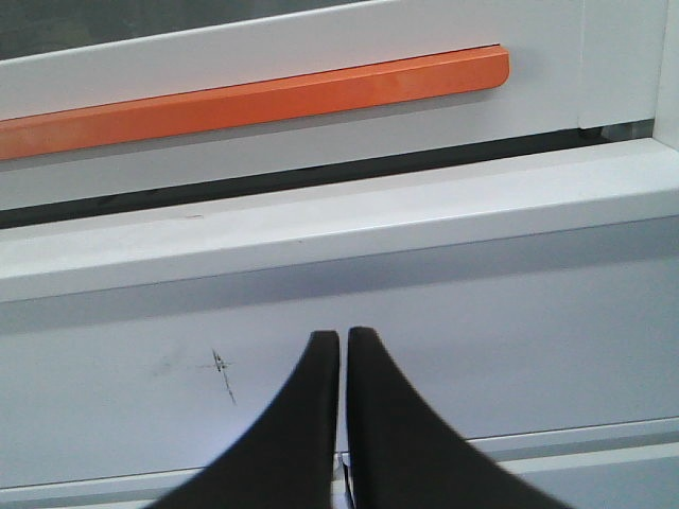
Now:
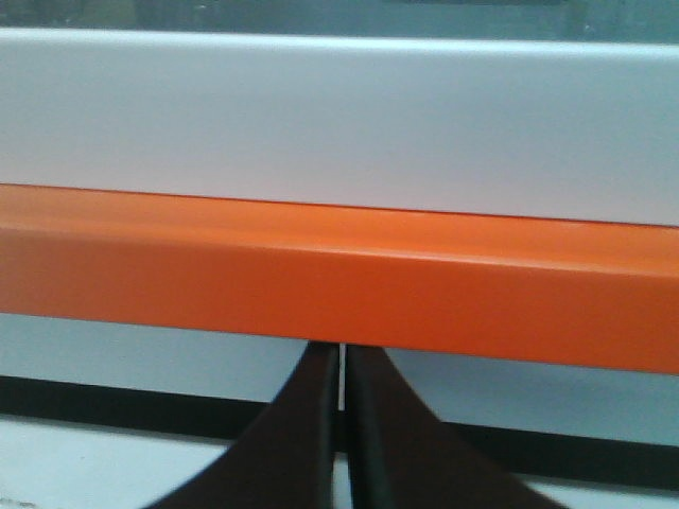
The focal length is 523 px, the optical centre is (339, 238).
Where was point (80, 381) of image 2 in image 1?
[165, 185]
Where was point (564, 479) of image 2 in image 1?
[377, 174]
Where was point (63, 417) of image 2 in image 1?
[160, 204]
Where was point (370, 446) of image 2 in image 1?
on the gripper
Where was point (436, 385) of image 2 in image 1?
[316, 141]
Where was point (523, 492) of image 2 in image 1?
on the gripper
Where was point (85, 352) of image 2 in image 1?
[165, 171]
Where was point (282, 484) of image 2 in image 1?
on the gripper
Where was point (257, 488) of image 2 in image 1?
on the gripper
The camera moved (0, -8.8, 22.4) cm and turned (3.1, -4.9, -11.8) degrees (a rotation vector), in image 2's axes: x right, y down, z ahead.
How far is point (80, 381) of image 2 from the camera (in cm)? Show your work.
Same point in image 1: (165, 185)
Lens distortion: small
Corrected for the turn = (165, 185) rotated by (-3.1, 4.9, 11.8) degrees = (225, 185)
Parallax in y = 185 - 381 = -196 px
Pixels from centre = 185 - 238 = -53 px
Depth = (focal length * move down - pixels from centre * move ahead) / parallax = (523 * (-8.8) - (-53) * 22.4) / (-196) = (-4602.4 - (-1187.2)) / (-196) = -3415.2 / (-196) = 17.4 cm
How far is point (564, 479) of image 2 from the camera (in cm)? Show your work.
Same point in image 1: (377, 174)
Lens distortion: small
Corrected for the turn = (377, 174) rotated by (-3.1, 4.9, 11.8) degrees = (431, 216)
Parallax in y = 216 - 479 = -263 px
Pixels from centre = 216 - 238 = -22 px
Depth = (focal length * move down - pixels from centre * move ahead) / parallax = (523 * (-8.8) - (-22) * 22.4) / (-263) = (-4602.4 - (-492.8)) / (-263) = -4109.6 / (-263) = 15.6 cm
